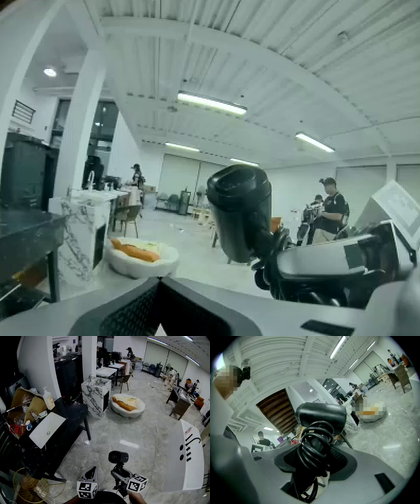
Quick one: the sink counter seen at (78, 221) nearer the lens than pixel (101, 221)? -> yes
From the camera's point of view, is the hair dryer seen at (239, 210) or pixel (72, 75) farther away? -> pixel (72, 75)
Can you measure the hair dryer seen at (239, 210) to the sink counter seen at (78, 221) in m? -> 1.38 meters
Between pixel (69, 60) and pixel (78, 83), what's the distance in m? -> 4.28 meters
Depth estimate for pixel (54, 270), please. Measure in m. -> 0.42 meters
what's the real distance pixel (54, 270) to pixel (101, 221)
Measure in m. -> 0.82 meters
